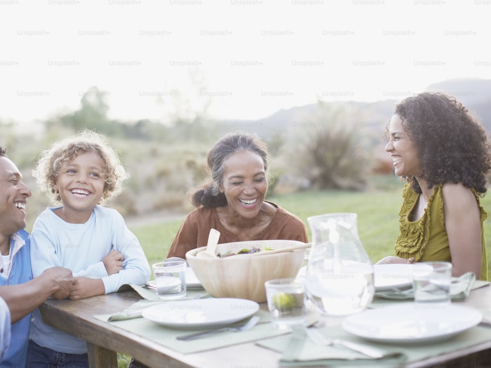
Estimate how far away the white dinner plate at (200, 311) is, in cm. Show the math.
Endpoints: (142, 317), (259, 308)
Actual size ≈ 35.3 cm
Apparent size = sqrt((259 - 142)^2 + (317 - 308)^2) = 117 px
Focal length ≈ 550 px
Depth = focal length * actual size / apparent size = 550 * 35.3 / 117 = 165.9 cm
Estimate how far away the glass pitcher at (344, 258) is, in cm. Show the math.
Endpoints: (339, 213), (339, 316)
Actual size ≈ 29.7 cm
Apparent size = 316 - 213 = 103 px
Depth = focal length * actual size / apparent size = 550 * 29.7 / 103 = 158.6 cm
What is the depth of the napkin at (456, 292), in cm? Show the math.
Endpoints: (375, 295), (488, 282)
Actual size ≈ 36.1 cm
Apparent size = sqrt((488 - 375)^2 + (295 - 282)^2) = 114 px
Depth = focal length * actual size / apparent size = 550 * 36.1 / 114 = 174.2 cm
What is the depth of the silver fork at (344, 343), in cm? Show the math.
Endpoints: (305, 332), (383, 357)
Actual size ≈ 19.7 cm
Apparent size = sqrt((383 - 305)^2 + (357 - 332)^2) = 82 px
Depth = focal length * actual size / apparent size = 550 * 19.7 / 82 = 132.1 cm
